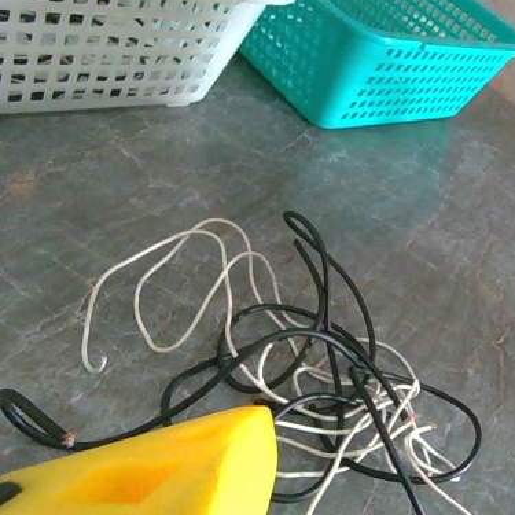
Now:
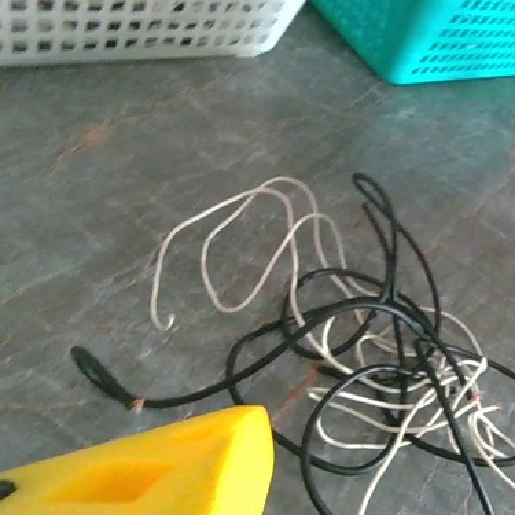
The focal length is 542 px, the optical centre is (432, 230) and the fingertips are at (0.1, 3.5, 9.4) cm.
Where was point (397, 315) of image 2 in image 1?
[332, 342]
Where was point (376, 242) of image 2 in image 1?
[310, 278]
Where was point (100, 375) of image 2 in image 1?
[33, 418]
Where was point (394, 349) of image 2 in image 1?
[331, 379]
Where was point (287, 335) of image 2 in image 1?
[221, 369]
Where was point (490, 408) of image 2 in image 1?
[425, 428]
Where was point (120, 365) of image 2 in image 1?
[50, 410]
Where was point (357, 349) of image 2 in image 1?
[294, 381]
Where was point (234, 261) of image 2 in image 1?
[167, 302]
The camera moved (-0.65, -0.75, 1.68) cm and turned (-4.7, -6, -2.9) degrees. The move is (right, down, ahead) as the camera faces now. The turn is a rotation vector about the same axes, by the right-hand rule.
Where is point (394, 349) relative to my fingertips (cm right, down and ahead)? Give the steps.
In image 1: (331, 379)
Lens distortion: small
With the camera's turn undone = (331, 379) rotated by (4.7, 6, 2.9) degrees = (384, 327)
Shift in y = 327 - 349 = -22 px
Pixels from centre = 327 - 230 = 97 px
Depth = (focal length × move down - pixels from centre × move ahead) / shift = (542 × (-0.75) - 97 × 1.68) / (-22) = (-406.5 - 162.96) / (-22) = -569.46 / (-22) = 25.9 cm
Right of the camera = (x - centre x) × depth / focal length = (394 - 432) × 25.9 / 542 = -1.8 cm
Down from the camera = (y - centre y) × depth / focal length = (349 - 230) × 25.9 / 542 = 5.7 cm
Offset = (right, down, depth) - fingertips = (-1.8, 5.7, 25.9) - (0.1, 3.5, 9.4) = (-1.9, 2.2, 16.5) cm
Between the fingers? no
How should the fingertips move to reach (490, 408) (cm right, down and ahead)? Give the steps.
In image 1: (425, 428)
Lens distortion: small
With the camera's turn undone = (425, 428) rotated by (4.7, 6, 2.9) degrees = (473, 380)
Shift in y = 380 - 408 = -28 px
Pixels from centre = 380 - 230 = 150 px
Depth = (focal length × move down - pixels from centre × move ahead) / shift = (542 × (-0.75) - 150 × 1.68) / (-28) = (-406.5 - 252) / (-28) = -658.5 / (-28) = 23.5 cm
Right of the camera = (x - centre x) × depth / focal length = (490 - 432) × 23.5 / 542 = 2.5 cm
Down from the camera = (y - centre y) × depth / focal length = (408 - 230) × 23.5 / 542 = 7.7 cm
Offset = (right, down, depth) - fingertips = (2.5, 7.7, 23.5) - (0.1, 3.5, 9.4) = (2.4, 4.2, 14.1) cm
Between the fingers? no
